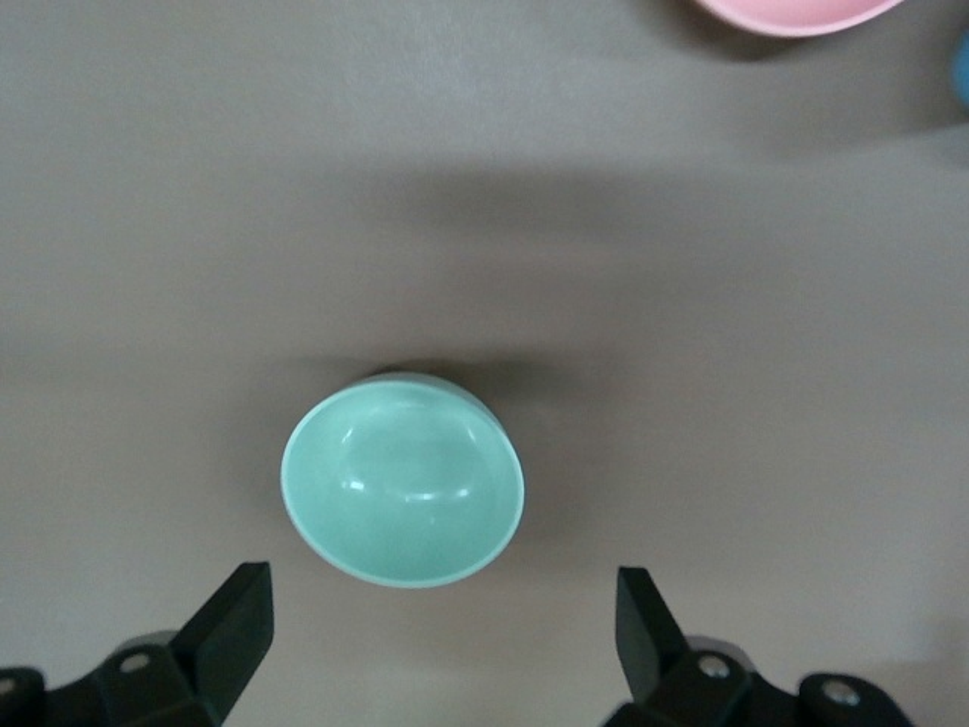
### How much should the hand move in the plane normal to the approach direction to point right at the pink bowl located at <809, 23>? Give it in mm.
144 to the right / 191 up

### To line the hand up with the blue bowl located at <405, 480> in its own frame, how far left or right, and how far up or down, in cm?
4.1 to the left / 3.8 down

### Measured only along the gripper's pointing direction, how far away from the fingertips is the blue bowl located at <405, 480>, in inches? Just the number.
8.2

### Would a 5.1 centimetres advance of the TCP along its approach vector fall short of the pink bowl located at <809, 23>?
Yep

